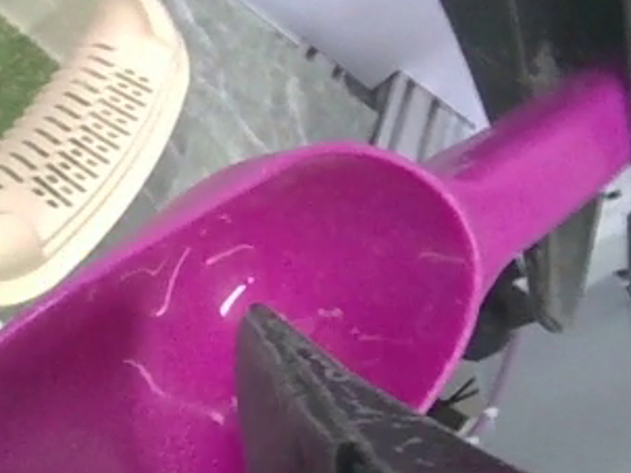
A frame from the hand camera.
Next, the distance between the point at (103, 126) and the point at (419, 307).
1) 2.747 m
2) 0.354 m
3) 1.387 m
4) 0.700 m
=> 2
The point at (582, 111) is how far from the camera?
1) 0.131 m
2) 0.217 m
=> 2
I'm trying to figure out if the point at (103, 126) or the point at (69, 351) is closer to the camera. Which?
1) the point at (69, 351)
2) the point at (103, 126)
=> 1
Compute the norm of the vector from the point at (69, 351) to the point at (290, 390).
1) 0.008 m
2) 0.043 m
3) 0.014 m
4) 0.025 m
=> 2
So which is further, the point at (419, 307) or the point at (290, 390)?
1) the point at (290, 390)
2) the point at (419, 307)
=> 2
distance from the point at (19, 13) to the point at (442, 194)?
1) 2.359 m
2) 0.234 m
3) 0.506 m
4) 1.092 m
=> 3
